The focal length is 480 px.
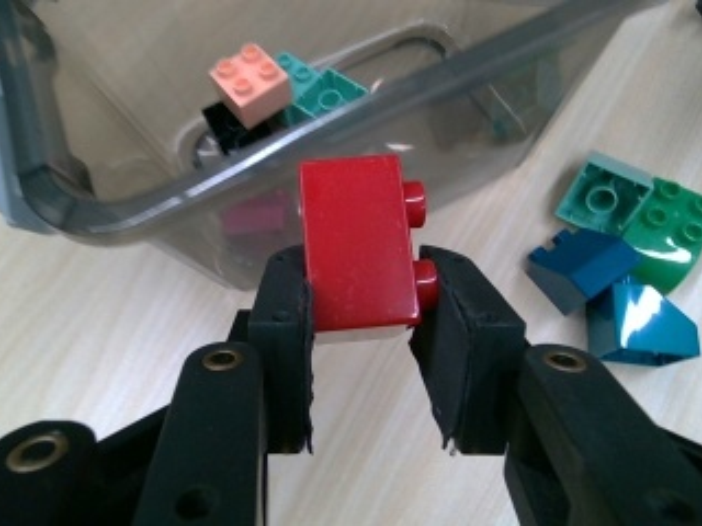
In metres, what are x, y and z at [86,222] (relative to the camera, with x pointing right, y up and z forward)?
(-0.077, 0.012, 0.134)

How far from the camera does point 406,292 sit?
3.52 inches

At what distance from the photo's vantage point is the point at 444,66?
0.142 m

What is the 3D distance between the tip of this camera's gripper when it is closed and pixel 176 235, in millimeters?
87

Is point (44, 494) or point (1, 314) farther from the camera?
point (1, 314)

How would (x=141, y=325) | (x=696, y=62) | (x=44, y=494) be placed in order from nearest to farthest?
(x=44, y=494)
(x=141, y=325)
(x=696, y=62)

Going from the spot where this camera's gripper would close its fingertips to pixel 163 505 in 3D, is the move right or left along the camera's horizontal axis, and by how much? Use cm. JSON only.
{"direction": "left", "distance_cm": 2.2}

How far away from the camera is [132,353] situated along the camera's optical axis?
25.3 cm

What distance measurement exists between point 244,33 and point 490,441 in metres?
0.297

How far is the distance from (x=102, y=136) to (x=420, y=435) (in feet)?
0.653

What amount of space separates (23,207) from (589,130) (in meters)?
0.283

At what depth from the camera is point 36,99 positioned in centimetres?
16.0

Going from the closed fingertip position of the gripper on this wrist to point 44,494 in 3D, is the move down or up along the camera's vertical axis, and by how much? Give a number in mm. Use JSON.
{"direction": "down", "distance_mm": 17}

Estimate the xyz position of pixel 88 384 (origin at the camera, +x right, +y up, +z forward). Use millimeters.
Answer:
(-142, -66, 249)

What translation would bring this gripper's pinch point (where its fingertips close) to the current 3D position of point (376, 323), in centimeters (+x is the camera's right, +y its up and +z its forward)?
(0.1, -0.4, -2.6)

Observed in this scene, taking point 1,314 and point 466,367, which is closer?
point 466,367

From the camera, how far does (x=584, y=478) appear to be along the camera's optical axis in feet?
0.174

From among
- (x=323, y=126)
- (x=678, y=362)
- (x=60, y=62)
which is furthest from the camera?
(x=678, y=362)

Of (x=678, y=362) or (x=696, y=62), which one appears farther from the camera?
(x=696, y=62)

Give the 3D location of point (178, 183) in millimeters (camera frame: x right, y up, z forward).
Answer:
(-50, 23, 136)

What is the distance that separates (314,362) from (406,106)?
0.481ft

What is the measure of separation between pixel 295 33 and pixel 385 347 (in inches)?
8.71

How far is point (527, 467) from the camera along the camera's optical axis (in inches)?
2.87

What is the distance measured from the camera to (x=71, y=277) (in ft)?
0.897

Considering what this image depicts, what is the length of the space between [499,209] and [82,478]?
246 millimetres

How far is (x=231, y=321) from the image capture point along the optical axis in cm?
25.5

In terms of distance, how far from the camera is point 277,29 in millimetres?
323
